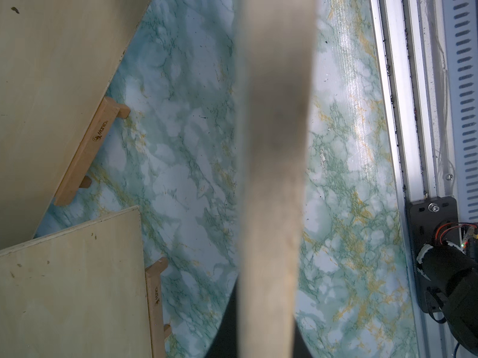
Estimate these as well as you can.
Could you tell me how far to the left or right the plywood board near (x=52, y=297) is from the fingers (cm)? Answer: Left by 21.9 centimetres
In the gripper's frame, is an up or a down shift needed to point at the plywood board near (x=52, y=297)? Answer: Down
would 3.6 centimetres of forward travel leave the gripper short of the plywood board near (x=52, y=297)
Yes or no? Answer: Yes
